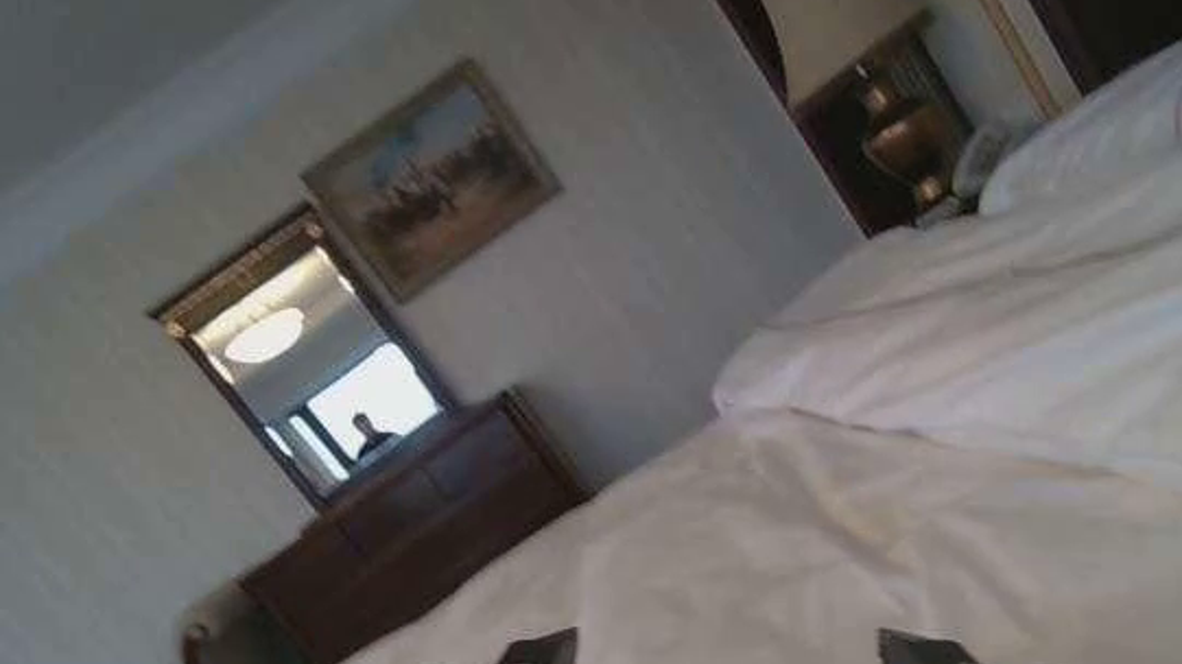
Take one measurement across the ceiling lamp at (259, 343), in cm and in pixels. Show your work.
Actual span ≈ 31.2 cm
Opposite edges: (235, 360), (302, 315)
Span in pixels = sqrt((302 - 235)^2 + (360 - 315)^2) = 81 px
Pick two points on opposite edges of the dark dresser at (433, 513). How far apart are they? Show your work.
Actual span ≈ 115.2 cm
Opposite edges: (278, 624), (543, 435)
Span in pixels = sqrt((543 - 278)^2 + (624 - 435)^2) = 325 px
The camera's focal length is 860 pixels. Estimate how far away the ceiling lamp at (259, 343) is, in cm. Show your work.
Depth = focal length * actual span / span in pixels = 860 * 31.2 / 81 = 331.3 cm
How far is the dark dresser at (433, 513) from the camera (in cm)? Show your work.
Depth = focal length * actual span / span in pixels = 860 * 115.2 / 325 = 304.8 cm
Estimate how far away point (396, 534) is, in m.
3.04
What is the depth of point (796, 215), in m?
3.55
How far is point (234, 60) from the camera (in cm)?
316.2
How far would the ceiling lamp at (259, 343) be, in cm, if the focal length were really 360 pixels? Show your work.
Depth = focal length * actual span / span in pixels = 360 * 31.2 / 81 = 138.7 cm
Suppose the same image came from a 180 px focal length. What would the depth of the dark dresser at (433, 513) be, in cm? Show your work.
Depth = focal length * actual span / span in pixels = 180 * 115.2 / 325 = 63.8 cm
